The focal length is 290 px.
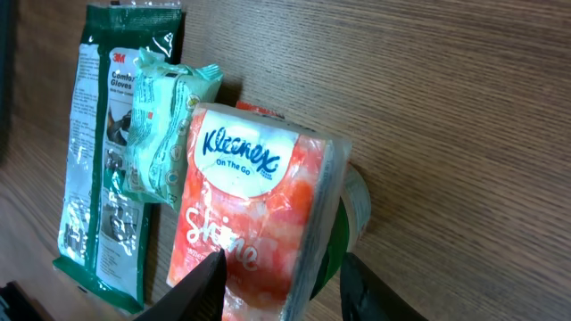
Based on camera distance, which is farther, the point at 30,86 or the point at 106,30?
the point at 30,86

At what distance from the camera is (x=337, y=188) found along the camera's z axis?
0.302 feet

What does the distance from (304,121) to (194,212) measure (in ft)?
0.385

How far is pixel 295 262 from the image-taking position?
0.286 ft

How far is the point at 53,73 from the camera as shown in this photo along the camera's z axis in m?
0.342

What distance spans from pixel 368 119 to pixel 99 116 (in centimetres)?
25.3

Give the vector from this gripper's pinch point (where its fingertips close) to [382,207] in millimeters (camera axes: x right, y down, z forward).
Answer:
(62, -5, 86)

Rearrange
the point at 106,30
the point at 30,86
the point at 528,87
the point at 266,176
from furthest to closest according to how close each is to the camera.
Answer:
1. the point at 30,86
2. the point at 106,30
3. the point at 528,87
4. the point at 266,176

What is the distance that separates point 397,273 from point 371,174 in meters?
0.064

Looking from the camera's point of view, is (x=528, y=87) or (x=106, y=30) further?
(x=106, y=30)

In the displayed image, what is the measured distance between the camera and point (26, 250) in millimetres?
410

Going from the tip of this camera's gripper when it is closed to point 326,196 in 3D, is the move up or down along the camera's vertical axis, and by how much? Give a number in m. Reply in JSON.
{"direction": "up", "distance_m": 0.024}

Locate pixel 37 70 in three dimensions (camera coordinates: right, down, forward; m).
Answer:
(-0.308, -0.111, 0.359)

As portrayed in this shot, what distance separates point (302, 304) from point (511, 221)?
127 mm

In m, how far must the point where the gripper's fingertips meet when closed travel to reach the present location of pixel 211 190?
0.034

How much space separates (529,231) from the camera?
14.9 cm

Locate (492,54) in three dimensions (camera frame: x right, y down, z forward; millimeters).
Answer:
(110, -55, 151)

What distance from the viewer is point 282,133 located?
0.087 m

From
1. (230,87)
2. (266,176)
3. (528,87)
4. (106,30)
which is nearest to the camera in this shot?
(266,176)

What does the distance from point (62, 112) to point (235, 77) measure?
0.253 m

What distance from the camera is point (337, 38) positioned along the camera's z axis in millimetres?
187

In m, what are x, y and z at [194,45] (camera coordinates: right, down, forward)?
(-0.074, -0.096, 0.242)

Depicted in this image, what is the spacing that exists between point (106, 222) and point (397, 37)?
30.2cm

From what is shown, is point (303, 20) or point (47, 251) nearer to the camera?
point (303, 20)

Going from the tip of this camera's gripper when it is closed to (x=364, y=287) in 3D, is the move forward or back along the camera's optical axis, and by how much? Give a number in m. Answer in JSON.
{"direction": "back", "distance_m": 0.026}

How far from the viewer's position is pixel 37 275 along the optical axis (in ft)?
1.313

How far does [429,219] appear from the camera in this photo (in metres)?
0.169
